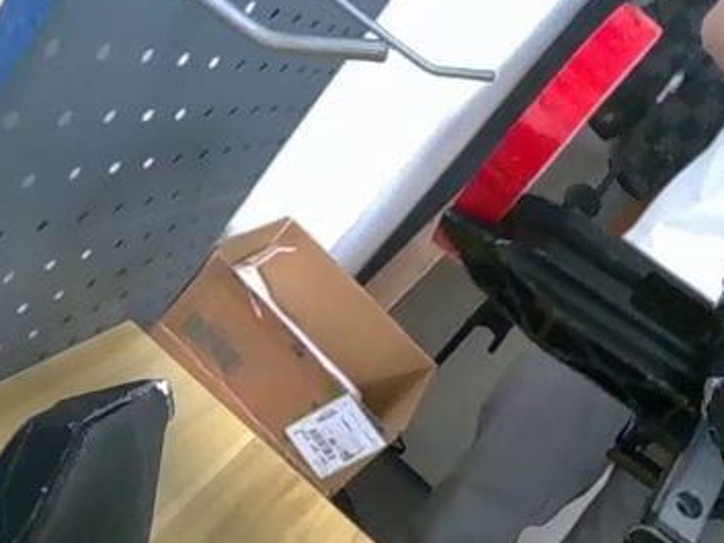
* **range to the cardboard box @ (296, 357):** 91.6 cm
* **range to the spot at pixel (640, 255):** 20.5 cm
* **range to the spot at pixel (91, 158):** 29.0 cm
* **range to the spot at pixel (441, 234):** 21.5 cm
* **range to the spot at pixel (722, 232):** 86.8 cm
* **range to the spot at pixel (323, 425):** 87.6 cm
